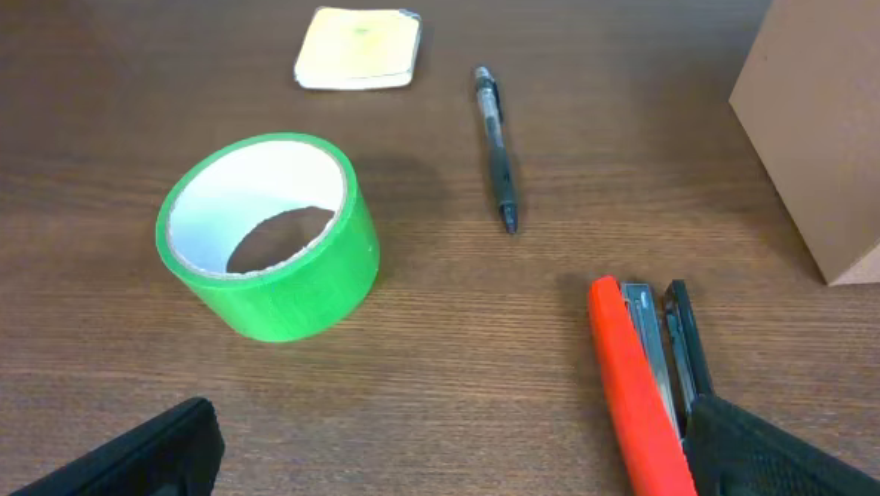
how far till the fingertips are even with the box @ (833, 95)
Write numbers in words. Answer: one hundred forty-eight millimetres
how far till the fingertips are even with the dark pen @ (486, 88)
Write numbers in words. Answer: two hundred fifty-seven millimetres
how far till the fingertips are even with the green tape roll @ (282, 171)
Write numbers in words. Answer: one hundred sixty-seven millimetres
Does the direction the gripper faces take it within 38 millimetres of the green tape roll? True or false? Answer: false
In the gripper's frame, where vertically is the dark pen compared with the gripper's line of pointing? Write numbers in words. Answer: thirty millimetres up
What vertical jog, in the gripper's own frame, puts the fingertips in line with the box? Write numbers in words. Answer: forty-two millimetres up
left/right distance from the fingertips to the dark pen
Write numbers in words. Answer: seventeen millimetres to the right
